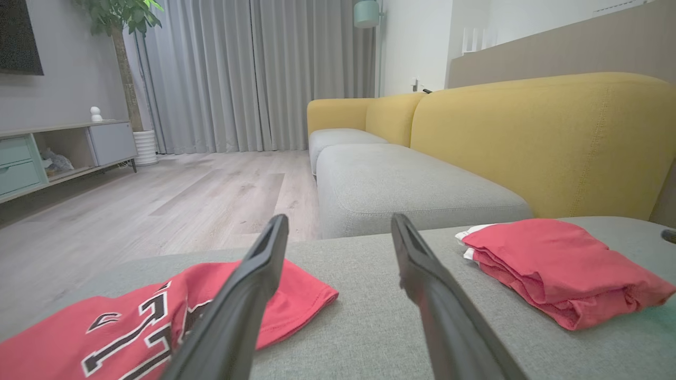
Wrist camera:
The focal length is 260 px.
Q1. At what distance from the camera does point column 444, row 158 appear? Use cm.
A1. Approximately 124.6 cm.

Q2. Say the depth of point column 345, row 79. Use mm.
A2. Estimated at 3474 mm.

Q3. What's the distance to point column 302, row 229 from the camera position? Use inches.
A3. Estimated at 51.1 in.

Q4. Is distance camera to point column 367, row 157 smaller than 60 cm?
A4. No.

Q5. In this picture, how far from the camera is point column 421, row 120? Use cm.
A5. 151.9 cm or so.

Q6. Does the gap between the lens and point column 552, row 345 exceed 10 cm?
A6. Yes.

